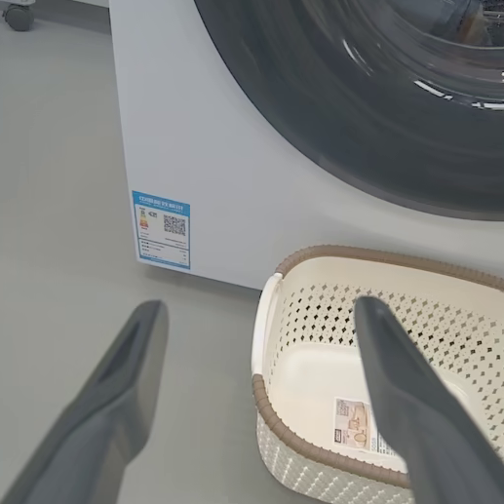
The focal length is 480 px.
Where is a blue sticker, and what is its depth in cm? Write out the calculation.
Pixel: (161, 230)
Endpoints: (135, 231), (189, 230)
Size in the image = sqrt((189 - 135)**2 + (231 - 230)**2) = 54 px
Actual size ~ 6.1 cm
Depth = focal length * actual size / size in the image = 480 * 6.1 / 54 = 54.2 cm
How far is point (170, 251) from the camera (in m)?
0.552
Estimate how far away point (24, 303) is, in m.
0.532
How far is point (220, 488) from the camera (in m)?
0.423
